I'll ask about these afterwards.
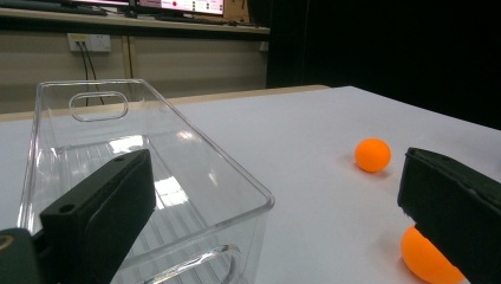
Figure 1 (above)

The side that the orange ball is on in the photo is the right.
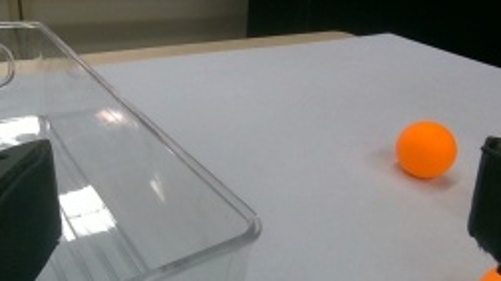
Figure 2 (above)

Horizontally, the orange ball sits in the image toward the right.
